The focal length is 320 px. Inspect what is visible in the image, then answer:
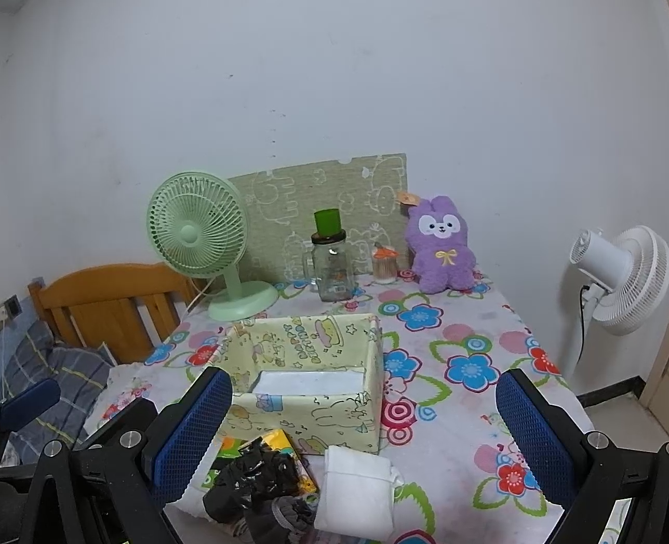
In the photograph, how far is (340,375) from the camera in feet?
1.401

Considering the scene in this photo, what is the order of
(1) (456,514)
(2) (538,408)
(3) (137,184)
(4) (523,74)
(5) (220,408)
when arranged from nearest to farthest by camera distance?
(2) (538,408), (5) (220,408), (1) (456,514), (4) (523,74), (3) (137,184)

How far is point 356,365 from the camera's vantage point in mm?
426

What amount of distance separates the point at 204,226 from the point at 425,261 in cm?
43.7

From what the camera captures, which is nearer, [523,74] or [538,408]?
[538,408]

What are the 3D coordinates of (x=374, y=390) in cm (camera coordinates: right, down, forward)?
(3.9, 11.9, 30.2)

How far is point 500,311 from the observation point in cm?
52.6

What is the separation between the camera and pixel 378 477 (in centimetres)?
24.8

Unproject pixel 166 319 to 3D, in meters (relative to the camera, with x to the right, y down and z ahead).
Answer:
(-0.514, 0.139, 0.872)

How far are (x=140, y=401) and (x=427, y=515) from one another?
26.0 cm

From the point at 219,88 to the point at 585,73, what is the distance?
952 millimetres

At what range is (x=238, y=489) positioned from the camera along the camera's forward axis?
22.3 centimetres

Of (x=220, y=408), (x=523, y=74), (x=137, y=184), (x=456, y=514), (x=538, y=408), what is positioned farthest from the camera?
(x=137, y=184)

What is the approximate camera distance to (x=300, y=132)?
2.257 ft

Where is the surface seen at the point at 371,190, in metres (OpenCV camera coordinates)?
(0.083, -0.190, 0.725)

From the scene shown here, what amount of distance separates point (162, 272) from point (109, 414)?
483mm

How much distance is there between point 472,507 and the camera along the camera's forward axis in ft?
0.711

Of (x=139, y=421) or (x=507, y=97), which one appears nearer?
(x=139, y=421)

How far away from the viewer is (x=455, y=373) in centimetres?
40.4

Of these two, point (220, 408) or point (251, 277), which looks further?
point (251, 277)

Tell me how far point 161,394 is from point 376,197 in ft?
1.992

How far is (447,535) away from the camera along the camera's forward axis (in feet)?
0.647

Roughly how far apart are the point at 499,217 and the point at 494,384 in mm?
492
